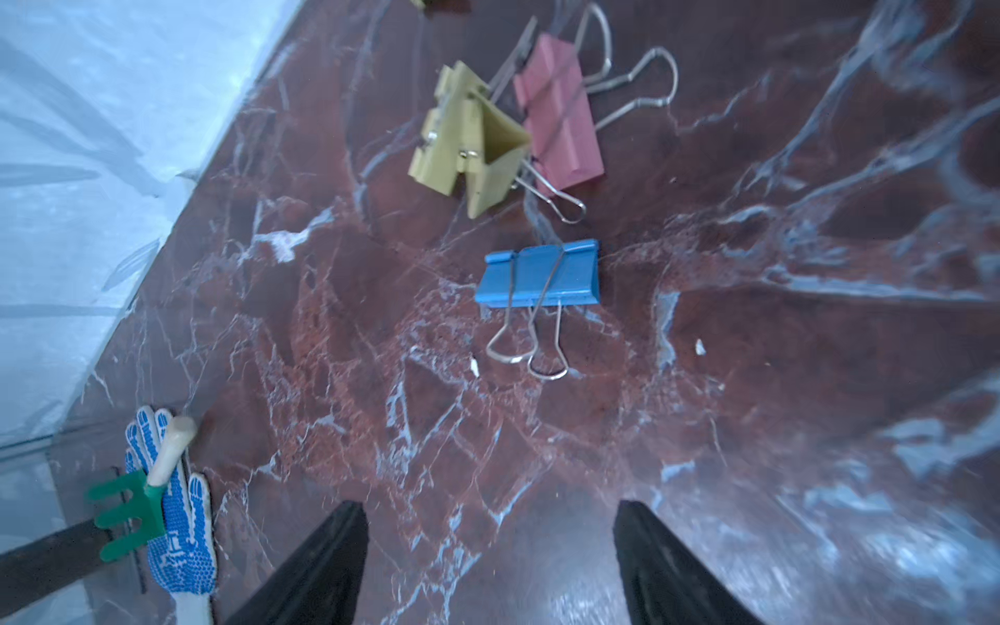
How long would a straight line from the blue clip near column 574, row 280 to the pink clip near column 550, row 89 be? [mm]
69 millimeters
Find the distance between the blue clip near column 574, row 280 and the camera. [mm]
140 millimeters
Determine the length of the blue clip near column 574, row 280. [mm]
51 millimeters
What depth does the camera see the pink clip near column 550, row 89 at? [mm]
135 millimeters
